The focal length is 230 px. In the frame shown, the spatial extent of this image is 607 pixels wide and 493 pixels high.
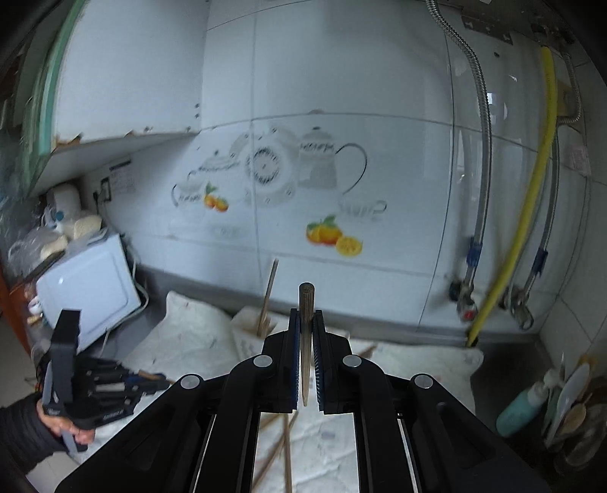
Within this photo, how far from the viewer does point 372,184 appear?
0.335 metres

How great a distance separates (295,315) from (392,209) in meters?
0.284

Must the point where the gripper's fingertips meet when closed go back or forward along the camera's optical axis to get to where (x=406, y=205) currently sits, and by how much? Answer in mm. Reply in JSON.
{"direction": "forward", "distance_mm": 200}

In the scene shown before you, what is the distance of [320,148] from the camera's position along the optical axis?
33.7 centimetres

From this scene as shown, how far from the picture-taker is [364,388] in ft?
0.208

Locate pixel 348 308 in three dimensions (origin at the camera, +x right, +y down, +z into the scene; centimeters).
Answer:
(8.7, 9.8, 44.0)

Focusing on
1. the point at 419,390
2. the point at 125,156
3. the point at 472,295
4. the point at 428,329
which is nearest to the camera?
the point at 419,390

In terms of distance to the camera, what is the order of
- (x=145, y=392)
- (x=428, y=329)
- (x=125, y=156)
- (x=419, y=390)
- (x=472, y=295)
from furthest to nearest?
(x=125, y=156) > (x=428, y=329) > (x=472, y=295) > (x=145, y=392) > (x=419, y=390)

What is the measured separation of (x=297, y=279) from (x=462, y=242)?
309mm

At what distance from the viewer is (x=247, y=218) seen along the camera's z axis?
1.417 feet

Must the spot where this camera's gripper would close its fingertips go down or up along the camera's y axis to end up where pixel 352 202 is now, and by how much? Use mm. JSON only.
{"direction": "up", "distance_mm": 124}

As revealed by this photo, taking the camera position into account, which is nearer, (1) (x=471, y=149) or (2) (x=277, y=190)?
(1) (x=471, y=149)

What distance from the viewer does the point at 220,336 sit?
52.4cm

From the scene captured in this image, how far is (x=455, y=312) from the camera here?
0.365m

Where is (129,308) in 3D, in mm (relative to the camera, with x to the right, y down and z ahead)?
(-533, 154, 558)

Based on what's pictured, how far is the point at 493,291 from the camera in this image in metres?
0.307

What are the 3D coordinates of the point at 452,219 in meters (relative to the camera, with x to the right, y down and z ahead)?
(0.235, -0.061, 0.309)

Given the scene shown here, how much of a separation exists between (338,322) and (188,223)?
0.395m

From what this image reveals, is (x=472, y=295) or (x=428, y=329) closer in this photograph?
(x=472, y=295)

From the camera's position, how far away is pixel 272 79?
1.007ft

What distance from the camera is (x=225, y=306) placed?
0.519m

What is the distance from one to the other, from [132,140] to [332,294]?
0.466 meters

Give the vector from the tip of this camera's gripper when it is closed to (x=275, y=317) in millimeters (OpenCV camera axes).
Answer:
(-50, 70, 274)

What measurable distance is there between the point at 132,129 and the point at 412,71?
0.431 metres

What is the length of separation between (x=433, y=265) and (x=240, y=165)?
381 mm

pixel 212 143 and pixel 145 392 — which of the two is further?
pixel 212 143

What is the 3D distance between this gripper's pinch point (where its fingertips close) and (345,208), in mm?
270
